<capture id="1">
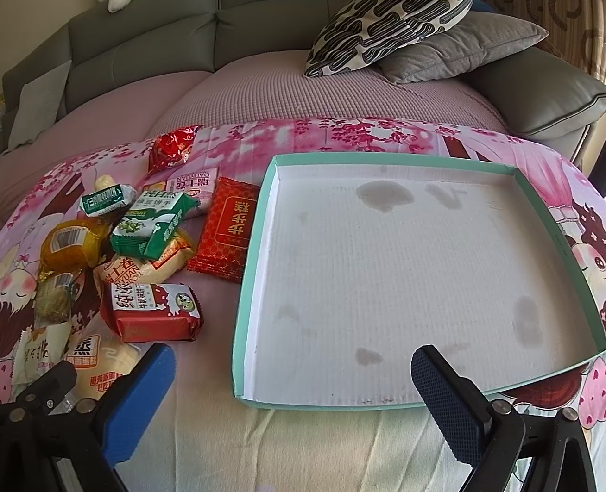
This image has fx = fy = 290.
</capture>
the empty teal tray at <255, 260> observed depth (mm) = 206
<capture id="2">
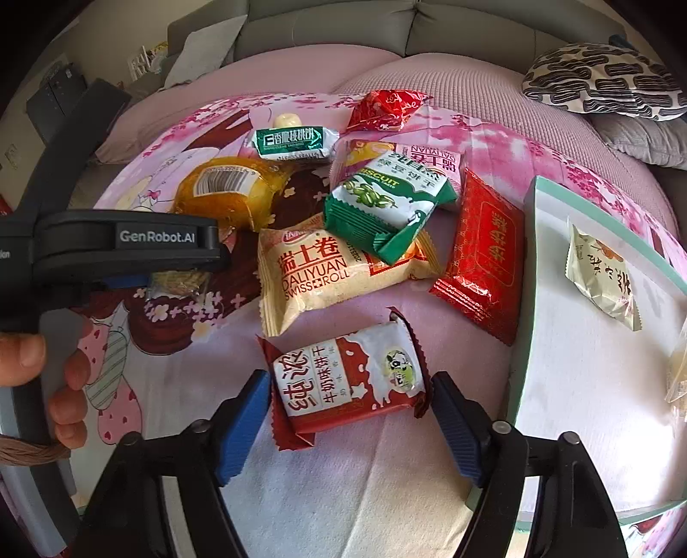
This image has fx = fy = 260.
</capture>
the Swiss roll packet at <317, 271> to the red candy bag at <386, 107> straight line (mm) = 183
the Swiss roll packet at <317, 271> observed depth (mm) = 126
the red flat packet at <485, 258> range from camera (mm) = 136
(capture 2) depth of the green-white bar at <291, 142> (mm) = 171
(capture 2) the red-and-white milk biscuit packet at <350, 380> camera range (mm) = 111
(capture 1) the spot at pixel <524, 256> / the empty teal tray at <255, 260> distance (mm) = 249
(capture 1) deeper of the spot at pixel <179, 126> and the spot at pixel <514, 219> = spot at pixel <179, 126>
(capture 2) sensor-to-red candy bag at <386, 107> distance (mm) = 192
